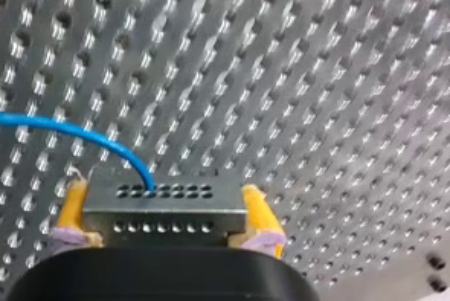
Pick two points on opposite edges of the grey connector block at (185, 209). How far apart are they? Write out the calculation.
Actual span ≈ 4.0 cm
Edge pixels: (83, 206), (246, 212)
Apparent span = √((246 − 83)² + (212 − 206)²) = 163 px
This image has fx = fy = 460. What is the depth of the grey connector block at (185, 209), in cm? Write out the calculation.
Depth = focal length × actual span / apparent span = 460 × 4.0 / 163 = 11.3 cm
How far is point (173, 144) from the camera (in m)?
0.248
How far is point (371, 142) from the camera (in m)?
0.272
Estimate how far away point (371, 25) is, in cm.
23.2
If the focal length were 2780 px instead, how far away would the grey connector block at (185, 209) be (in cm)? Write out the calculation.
Depth = focal length × actual span / apparent span = 2780 × 4.0 / 163 = 68.2 cm
